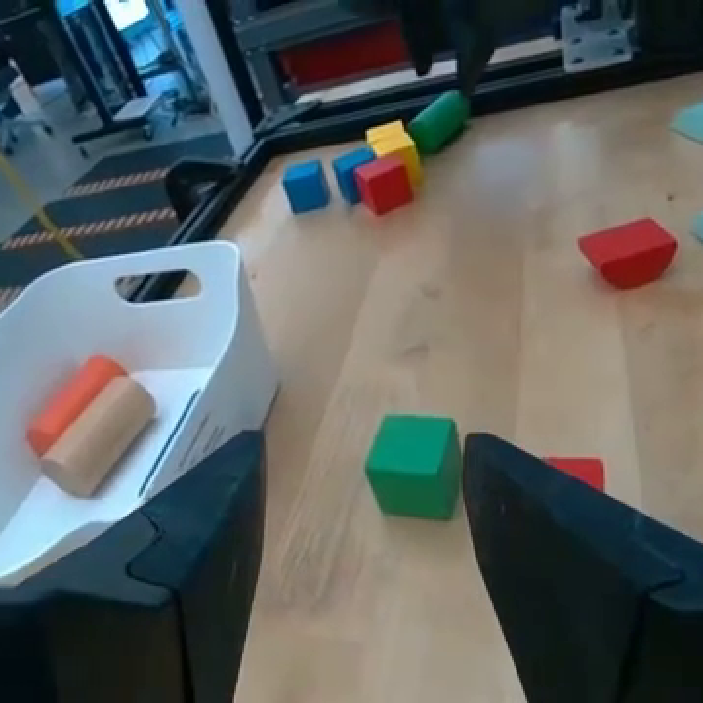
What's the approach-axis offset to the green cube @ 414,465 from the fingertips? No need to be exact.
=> 5 inches
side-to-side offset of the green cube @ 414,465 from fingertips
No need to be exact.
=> right: 1 inch
